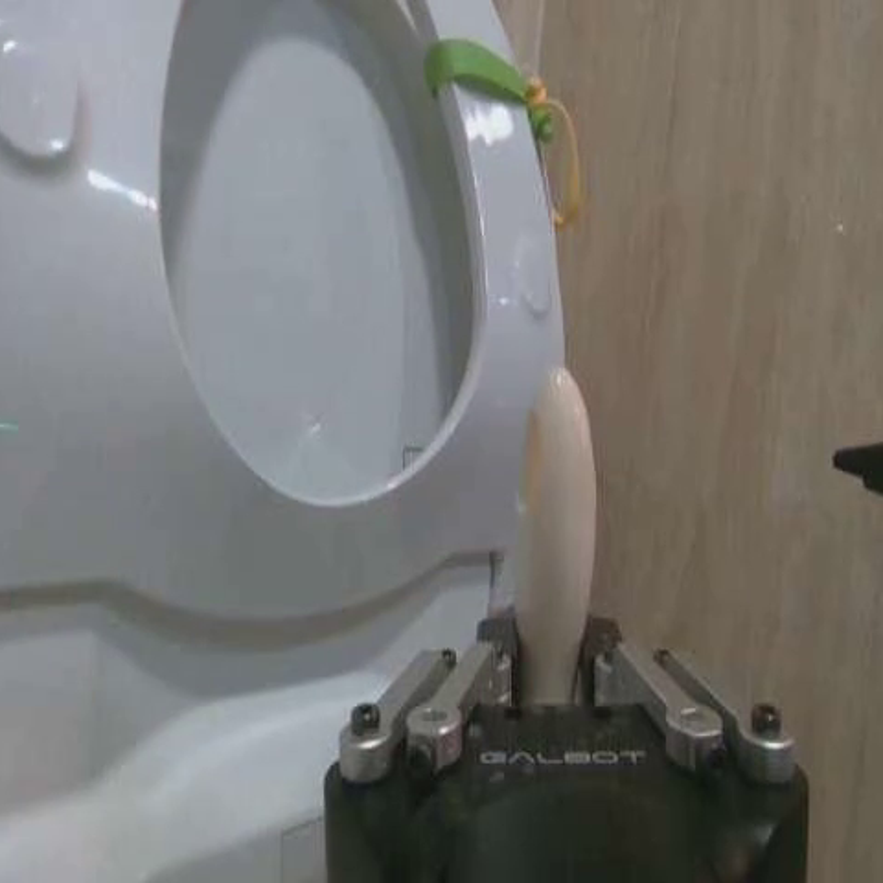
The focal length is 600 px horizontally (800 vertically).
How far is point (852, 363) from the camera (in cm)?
63.0
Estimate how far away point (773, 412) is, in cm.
67.9
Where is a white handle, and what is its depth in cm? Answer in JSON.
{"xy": [552, 534], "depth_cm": 16.9}
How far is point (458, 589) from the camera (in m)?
0.47
